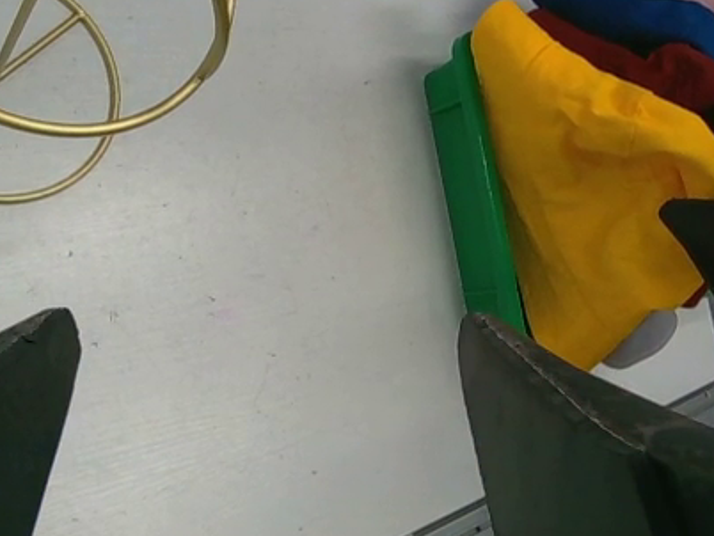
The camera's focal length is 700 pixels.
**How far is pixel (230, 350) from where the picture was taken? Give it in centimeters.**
45.5 centimeters

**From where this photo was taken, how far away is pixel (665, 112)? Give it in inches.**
17.8 inches

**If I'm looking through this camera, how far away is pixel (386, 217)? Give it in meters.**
0.544 meters

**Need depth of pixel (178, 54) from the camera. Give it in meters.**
0.453 meters

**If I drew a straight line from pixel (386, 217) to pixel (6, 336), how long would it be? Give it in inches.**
17.1 inches

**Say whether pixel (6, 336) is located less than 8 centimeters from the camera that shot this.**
No

